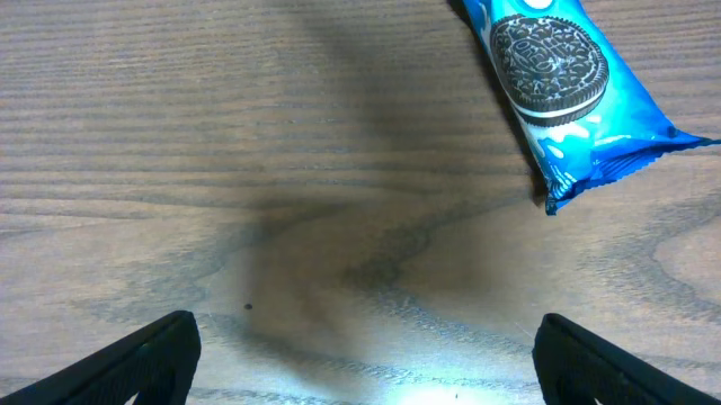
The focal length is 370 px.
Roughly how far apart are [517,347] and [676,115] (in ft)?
0.417

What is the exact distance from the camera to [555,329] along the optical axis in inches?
3.35

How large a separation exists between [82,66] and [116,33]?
0.93 inches

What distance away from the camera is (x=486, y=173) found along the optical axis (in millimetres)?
164

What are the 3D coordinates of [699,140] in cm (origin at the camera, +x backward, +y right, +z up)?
(-12.3, 11.4, 2.1)

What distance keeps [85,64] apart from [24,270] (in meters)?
0.102

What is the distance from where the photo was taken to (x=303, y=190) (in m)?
0.166

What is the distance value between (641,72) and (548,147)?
7.8 centimetres

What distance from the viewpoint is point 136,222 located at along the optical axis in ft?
0.550

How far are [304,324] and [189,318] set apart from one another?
0.226ft

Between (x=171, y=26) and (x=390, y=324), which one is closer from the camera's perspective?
(x=390, y=324)

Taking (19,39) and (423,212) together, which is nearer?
(423,212)

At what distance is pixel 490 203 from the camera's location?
16.2 cm

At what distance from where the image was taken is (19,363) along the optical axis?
16.1 cm

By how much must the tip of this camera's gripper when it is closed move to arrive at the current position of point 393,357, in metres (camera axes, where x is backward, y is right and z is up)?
(-0.060, 0.013, -0.032)

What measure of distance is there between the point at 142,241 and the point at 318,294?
0.085 metres

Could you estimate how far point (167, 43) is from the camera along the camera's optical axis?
0.589ft

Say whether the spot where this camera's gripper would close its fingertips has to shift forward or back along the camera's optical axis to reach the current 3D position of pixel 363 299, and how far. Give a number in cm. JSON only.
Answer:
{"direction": "forward", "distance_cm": 6.3}

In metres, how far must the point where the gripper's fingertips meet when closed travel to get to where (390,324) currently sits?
0.065

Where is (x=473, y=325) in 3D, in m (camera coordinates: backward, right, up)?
(-0.155, 0.047, -0.052)

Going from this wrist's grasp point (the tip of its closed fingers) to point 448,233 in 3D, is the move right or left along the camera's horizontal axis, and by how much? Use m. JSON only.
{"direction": "right", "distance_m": 0.038}

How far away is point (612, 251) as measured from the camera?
157mm

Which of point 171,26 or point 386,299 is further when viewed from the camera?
point 171,26

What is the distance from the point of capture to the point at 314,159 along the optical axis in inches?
6.62

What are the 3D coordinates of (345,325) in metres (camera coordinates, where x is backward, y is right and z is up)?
(-0.157, -0.008, -0.053)
